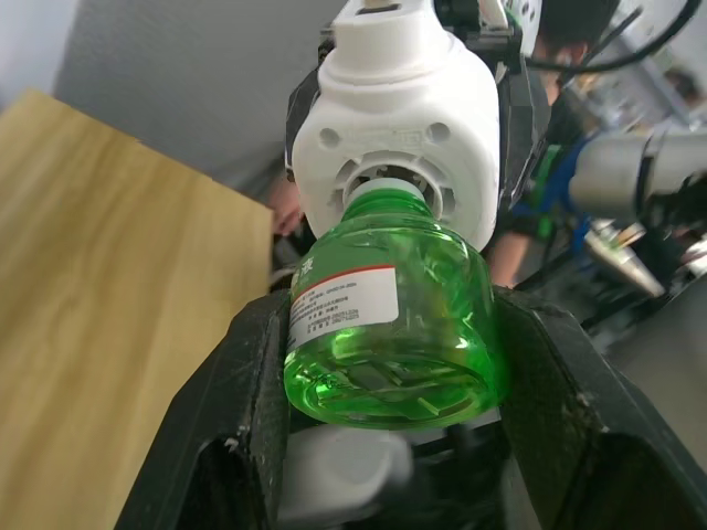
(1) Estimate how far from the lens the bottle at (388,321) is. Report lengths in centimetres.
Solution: 7.0cm.
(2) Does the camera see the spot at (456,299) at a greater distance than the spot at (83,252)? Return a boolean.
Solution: False
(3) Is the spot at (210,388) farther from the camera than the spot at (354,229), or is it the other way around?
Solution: The spot at (354,229).
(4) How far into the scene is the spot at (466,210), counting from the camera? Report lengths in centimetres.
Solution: 11.0cm.
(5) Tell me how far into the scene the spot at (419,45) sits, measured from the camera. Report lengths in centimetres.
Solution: 9.4cm.
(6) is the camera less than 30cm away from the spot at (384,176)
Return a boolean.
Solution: True
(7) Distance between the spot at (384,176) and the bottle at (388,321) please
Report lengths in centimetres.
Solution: 4.7cm.
